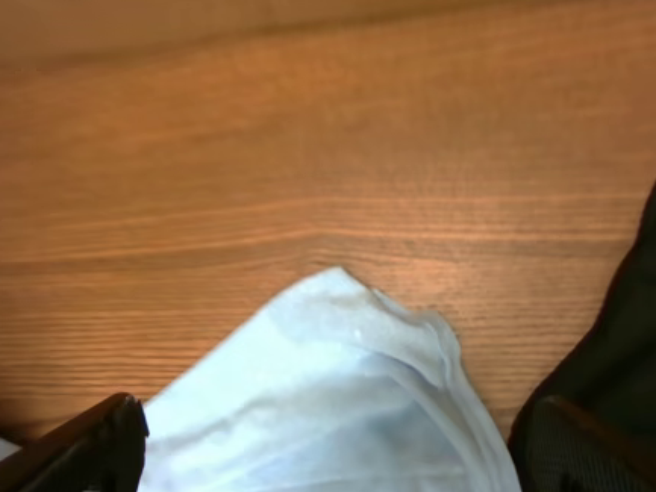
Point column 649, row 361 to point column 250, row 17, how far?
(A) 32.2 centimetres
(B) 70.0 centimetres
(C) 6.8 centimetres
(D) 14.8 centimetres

A

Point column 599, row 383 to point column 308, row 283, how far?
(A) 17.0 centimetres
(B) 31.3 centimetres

A

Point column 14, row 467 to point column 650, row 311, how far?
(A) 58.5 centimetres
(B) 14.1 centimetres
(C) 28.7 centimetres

C

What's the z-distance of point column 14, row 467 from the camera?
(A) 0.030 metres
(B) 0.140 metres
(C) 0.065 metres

C

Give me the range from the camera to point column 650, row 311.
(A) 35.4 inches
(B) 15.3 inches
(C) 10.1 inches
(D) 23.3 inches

C

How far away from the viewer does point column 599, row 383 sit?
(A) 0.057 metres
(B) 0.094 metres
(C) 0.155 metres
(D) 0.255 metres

D

